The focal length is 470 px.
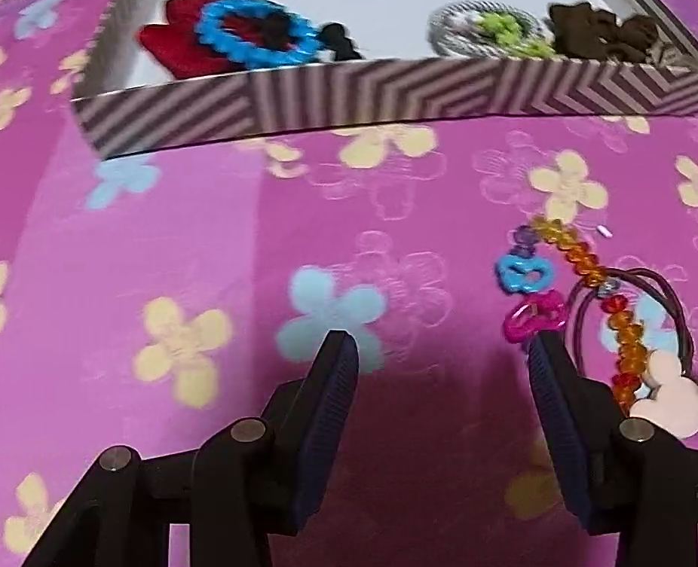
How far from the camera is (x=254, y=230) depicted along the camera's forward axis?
0.172m

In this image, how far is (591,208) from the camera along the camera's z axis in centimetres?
17.5

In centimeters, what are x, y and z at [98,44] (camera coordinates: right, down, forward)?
(-12.6, -10.5, 17.6)

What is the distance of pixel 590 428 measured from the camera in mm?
76

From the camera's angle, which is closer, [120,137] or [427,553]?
[427,553]

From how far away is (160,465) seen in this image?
0.271ft

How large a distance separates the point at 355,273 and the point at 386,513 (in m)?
0.082

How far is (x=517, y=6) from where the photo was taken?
0.245m

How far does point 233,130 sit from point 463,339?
12.5 cm

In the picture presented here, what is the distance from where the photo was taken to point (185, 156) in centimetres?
18.9

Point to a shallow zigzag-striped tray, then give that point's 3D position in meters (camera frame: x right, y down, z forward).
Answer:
(399, 98), at (0.019, -0.076, 0.180)

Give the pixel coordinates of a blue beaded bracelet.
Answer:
(261, 30)

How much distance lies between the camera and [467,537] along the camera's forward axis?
123 mm

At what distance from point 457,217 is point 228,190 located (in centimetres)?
9.2

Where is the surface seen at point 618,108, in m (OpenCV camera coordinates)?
(0.136, -0.089, 0.196)

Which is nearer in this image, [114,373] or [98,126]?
[114,373]

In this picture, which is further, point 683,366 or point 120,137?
point 120,137

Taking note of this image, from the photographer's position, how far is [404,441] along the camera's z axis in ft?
0.452

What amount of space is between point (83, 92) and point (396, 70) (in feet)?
0.445
